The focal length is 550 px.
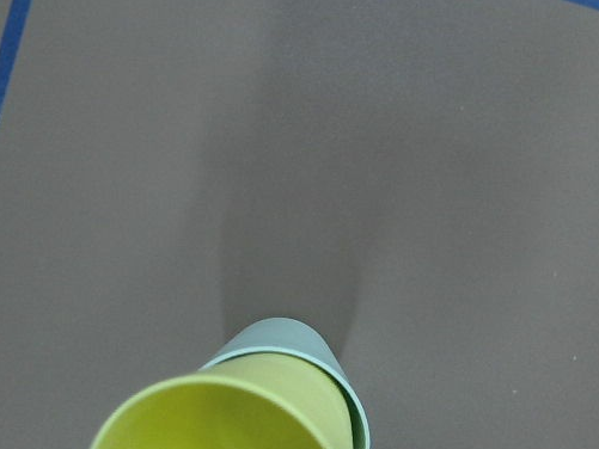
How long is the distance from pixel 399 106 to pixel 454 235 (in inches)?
2.90

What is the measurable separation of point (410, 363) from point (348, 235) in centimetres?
7.7

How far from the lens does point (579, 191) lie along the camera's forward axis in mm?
288

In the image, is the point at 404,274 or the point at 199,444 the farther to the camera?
the point at 404,274

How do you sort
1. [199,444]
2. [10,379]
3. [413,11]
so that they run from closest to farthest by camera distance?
1. [199,444]
2. [413,11]
3. [10,379]

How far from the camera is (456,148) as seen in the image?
0.940 feet

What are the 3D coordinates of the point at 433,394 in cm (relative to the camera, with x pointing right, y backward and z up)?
(7.2, -29.9, -9.1)

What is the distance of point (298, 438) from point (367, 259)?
0.108m

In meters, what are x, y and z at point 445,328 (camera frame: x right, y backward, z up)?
(0.078, -0.295, -0.056)

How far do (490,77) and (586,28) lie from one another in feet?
0.179

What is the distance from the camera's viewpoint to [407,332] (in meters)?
0.296

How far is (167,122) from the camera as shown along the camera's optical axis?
0.288m

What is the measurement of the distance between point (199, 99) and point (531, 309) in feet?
0.681

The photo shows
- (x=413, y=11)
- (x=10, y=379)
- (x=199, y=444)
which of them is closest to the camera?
(x=199, y=444)

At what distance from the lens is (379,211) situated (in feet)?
0.951

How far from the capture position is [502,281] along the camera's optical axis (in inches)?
11.52

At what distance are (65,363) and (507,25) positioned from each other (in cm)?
29.4

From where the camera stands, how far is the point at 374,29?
281mm

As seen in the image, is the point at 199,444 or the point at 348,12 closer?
the point at 199,444

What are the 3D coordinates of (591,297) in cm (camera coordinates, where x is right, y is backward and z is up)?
(15.4, -29.3, -3.9)

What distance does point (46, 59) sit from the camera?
0.286 meters

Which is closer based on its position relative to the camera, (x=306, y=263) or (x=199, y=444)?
(x=199, y=444)

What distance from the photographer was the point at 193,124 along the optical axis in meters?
0.288
